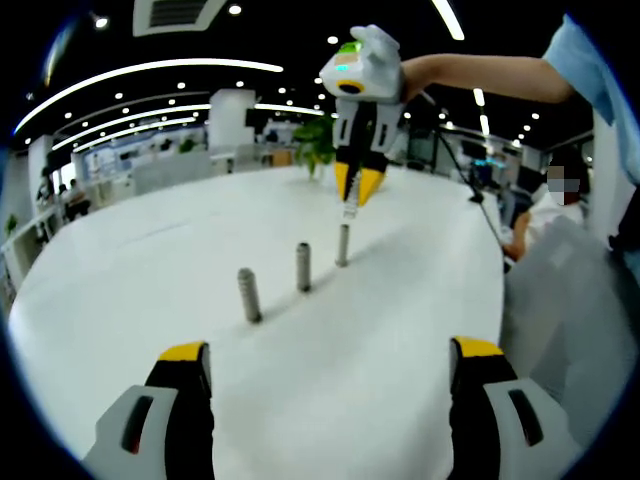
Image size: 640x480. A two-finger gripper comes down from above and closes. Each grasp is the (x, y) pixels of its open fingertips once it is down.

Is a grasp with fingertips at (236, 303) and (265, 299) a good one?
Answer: Yes

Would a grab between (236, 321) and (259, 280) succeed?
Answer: Yes

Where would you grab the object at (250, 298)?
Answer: [[222, 306], [277, 291]]

